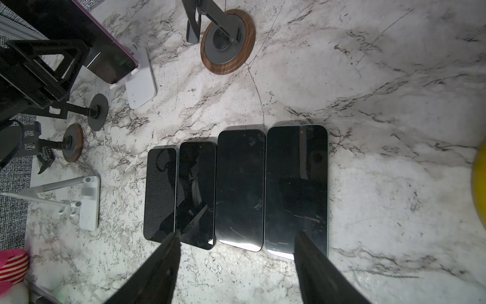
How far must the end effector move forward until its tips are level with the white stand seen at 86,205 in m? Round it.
0.23m
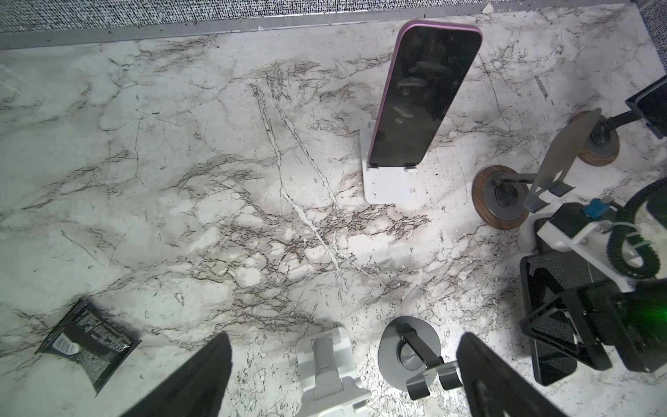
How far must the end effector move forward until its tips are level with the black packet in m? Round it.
0.10m
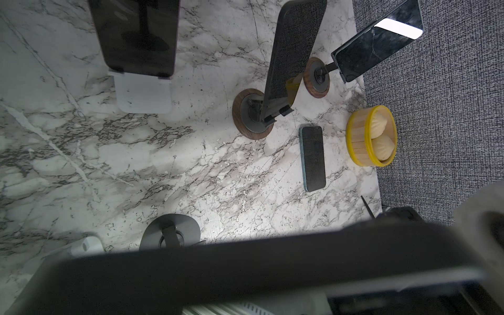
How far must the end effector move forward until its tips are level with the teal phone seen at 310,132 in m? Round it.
0.34m
